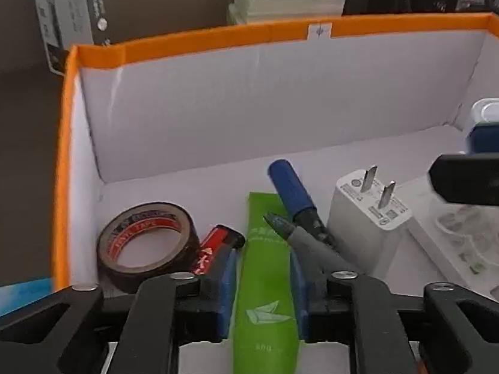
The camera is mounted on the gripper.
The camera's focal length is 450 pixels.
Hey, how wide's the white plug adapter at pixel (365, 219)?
roughly 4.0 cm
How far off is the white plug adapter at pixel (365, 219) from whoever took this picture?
roughly 21.0 cm
